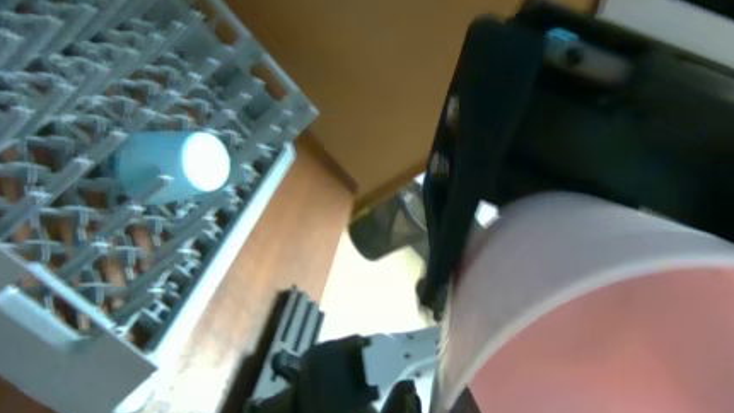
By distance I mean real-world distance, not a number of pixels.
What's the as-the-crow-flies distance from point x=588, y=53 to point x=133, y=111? 0.582 metres
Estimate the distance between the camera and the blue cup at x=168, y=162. 0.540 metres
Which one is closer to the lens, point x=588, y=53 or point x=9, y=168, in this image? point x=588, y=53
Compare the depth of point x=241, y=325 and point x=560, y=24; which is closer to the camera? point x=560, y=24
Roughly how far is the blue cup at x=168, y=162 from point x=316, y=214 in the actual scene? 0.353 metres
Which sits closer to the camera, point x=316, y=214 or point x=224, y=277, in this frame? point x=224, y=277
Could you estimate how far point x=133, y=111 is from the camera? 0.639 metres
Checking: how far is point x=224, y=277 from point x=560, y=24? 0.558 metres
